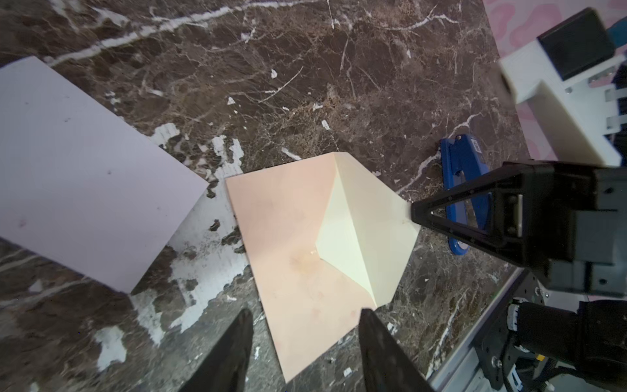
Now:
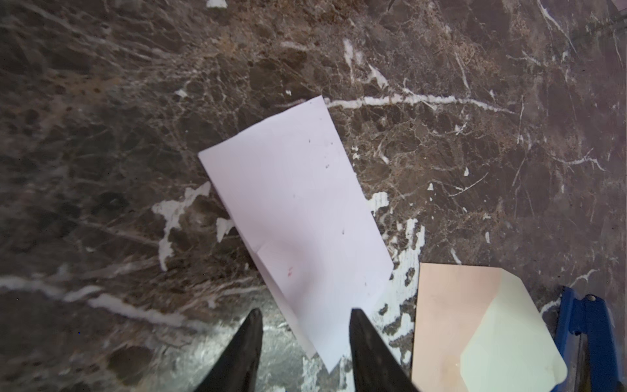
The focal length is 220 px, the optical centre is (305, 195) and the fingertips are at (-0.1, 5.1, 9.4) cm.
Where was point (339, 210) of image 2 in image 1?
[97, 155]
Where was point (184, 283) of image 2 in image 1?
out of view
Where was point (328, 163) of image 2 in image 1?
[68, 116]
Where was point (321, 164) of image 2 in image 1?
[59, 120]
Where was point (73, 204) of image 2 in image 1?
out of view
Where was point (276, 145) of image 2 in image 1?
out of view
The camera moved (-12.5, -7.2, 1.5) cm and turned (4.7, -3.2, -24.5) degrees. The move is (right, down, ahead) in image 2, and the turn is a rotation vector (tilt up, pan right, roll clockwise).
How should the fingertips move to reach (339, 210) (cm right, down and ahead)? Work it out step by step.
Match in image 1: (97, 155)
Lens distortion: small
With the camera's turn undone = (97, 155) rotated by (-4.7, 3.2, 24.5) degrees = (152, 100)
Parallax in x = 152 - 339 = -187 px
Pixels from centre = 152 - 305 = -153 px
Depth = (focal length * move right - pixels from centre * move ahead) / parallax = (220 * (-12.5) - (-153) * 1.5) / (-187) = (-2750 - (-229.5)) / (-187) = -2520.5 / (-187) = 13.5 cm
Right of the camera = (x - centre x) * depth / focal length = (339 - 305) * 13.5 / 220 = 2.1 cm
Down from the camera = (y - centre y) * depth / focal length = (210 - 195) * 13.5 / 220 = 0.9 cm
Offset = (right, down, depth) - fingertips = (2.1, 0.9, 13.5) - (-0.1, 5.1, 9.4) = (2.2, -4.2, 4.1) cm
Between the fingers? no
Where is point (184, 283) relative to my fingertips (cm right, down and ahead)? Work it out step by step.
Match in image 1: out of view, so can't triangulate
Depth: about 10.8 cm
Right of the camera: about -5.9 cm
Down from the camera: about 4.0 cm
Offset = (right, down, depth) - fingertips = (-5.9, 4.0, 10.8) - (-0.1, 5.1, 9.4) = (-5.8, -1.1, 1.4) cm
Between the fingers? no
